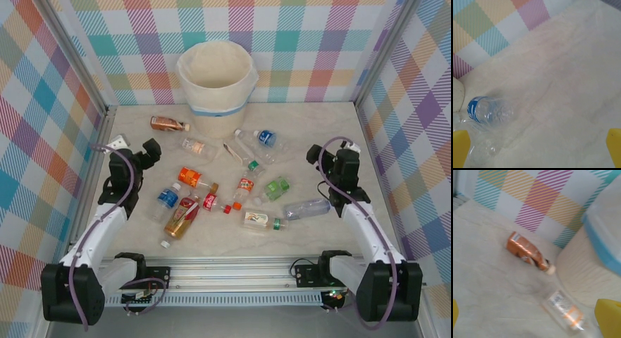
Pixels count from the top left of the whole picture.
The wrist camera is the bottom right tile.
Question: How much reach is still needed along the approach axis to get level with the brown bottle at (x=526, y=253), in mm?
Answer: 264

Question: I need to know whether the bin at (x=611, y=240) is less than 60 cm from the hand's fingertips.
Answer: yep

